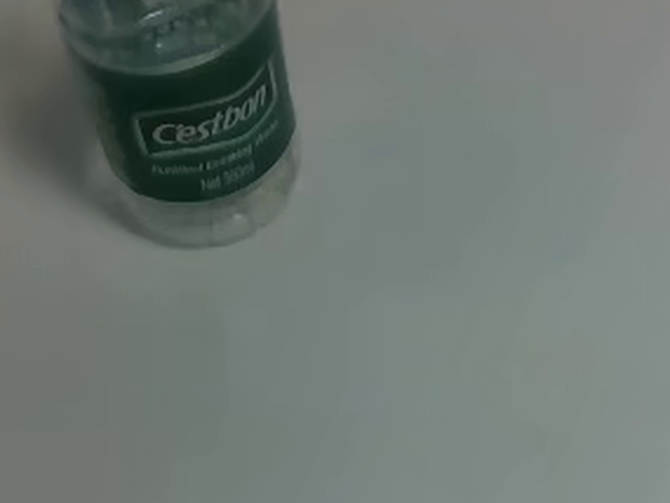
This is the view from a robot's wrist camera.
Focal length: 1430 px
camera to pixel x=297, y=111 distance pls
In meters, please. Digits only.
0.461
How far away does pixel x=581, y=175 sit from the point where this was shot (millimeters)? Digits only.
441
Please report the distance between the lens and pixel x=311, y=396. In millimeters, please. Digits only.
389
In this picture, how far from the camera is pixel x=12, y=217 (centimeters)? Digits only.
43.6
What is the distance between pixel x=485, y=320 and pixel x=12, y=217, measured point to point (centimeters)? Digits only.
14.5
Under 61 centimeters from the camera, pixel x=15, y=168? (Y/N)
Y
